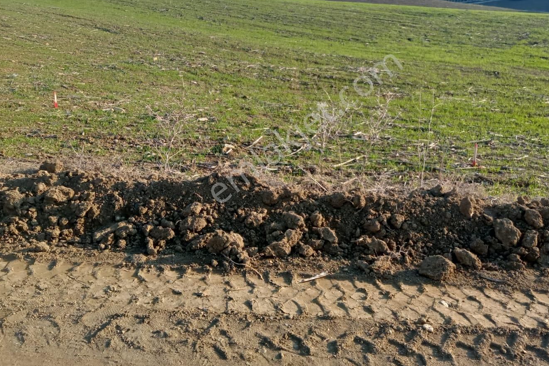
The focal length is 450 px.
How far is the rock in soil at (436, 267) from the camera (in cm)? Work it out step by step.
Opposite edges: (418, 268), (455, 268)
Physical size ≈ 33.1 cm
Apparent size = 455 - 418 = 37 px
Depth = focal length * physical size / apparent size = 450 * 33.1 / 37 = 402.6 cm
